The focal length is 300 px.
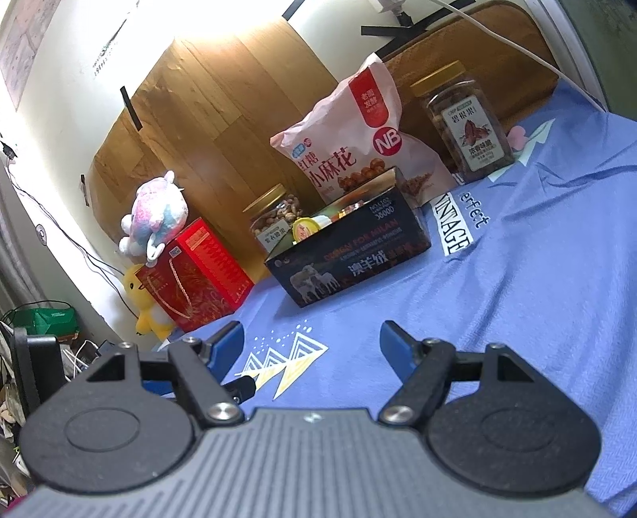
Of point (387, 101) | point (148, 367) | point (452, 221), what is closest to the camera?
point (148, 367)

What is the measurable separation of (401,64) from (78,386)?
522 millimetres

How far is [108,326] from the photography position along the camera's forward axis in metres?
0.775

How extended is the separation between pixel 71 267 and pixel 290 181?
2.566 ft

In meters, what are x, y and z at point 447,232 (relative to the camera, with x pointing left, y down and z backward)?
(-0.161, -0.030, -0.325)

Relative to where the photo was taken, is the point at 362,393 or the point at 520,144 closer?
the point at 362,393

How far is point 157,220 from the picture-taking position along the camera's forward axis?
1.691 feet

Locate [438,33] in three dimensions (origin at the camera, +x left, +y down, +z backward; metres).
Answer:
(-0.203, -0.360, -0.342)

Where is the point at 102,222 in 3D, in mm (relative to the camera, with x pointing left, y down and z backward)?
(635, -107, -730)

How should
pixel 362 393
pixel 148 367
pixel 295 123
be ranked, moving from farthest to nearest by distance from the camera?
1. pixel 295 123
2. pixel 362 393
3. pixel 148 367

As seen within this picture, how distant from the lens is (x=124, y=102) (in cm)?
53.3

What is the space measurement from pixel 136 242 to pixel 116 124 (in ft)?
1.041

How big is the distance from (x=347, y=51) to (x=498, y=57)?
0.260 meters

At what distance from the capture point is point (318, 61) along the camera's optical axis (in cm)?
43.2

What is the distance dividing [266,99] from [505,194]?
421 mm

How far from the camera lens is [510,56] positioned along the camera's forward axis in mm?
321

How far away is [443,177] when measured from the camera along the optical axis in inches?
16.05

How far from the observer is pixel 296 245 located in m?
0.368

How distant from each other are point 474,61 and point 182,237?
0.618 meters

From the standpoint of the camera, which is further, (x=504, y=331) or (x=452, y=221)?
(x=452, y=221)

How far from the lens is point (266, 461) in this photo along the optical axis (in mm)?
42

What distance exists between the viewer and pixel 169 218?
1.783 feet

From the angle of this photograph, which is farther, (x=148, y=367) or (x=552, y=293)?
(x=552, y=293)
